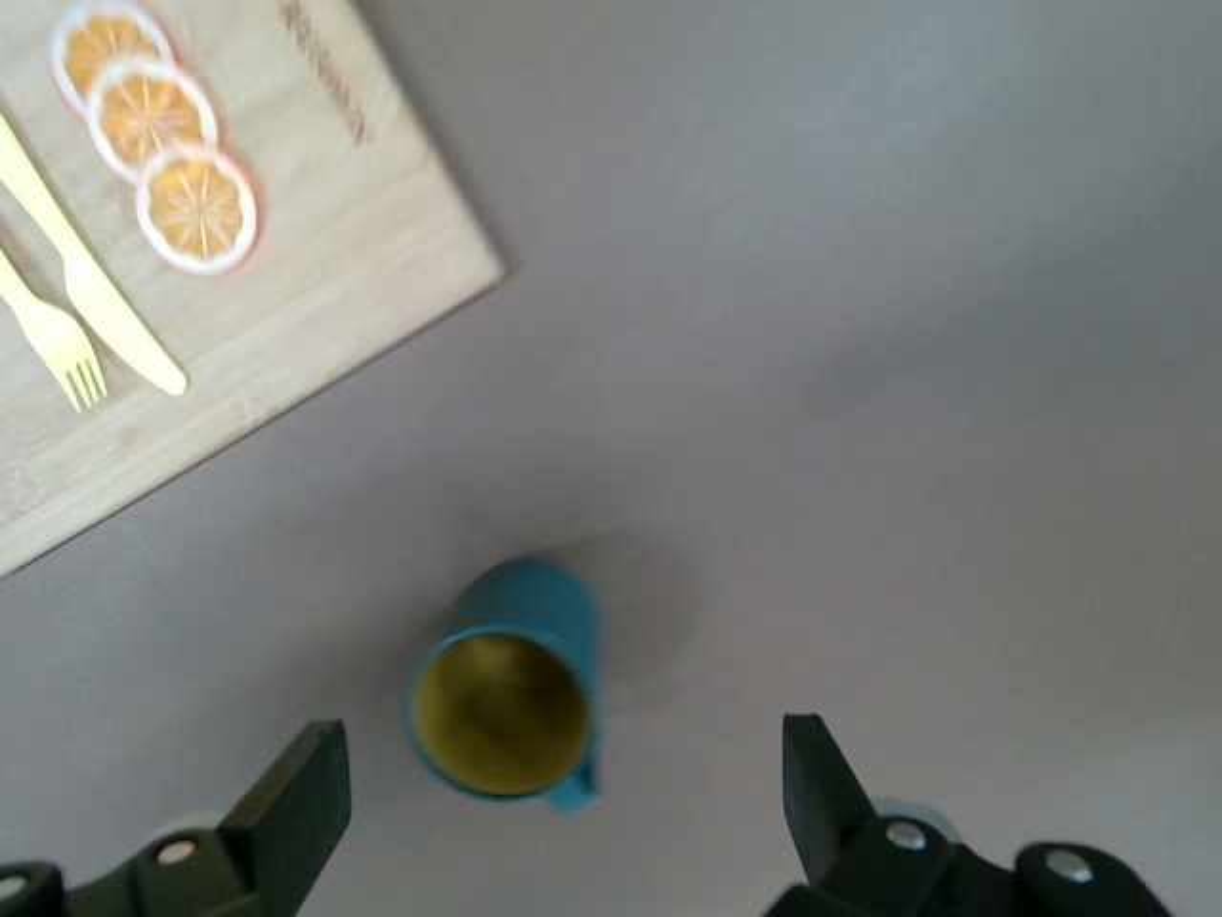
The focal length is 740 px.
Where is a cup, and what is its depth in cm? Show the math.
Pixel: (503, 698)
Edge pixels: (502, 566), (502, 799)
Apparent size = 799 - 566 = 233 px
True size ≈ 11.0 cm
Depth = focal length · true size / apparent size = 740 · 11.0 / 233 = 34.9 cm
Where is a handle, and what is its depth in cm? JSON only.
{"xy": [65, 239], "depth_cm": 34.5}
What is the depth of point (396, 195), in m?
0.344
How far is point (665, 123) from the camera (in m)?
0.352
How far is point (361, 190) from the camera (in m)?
0.344
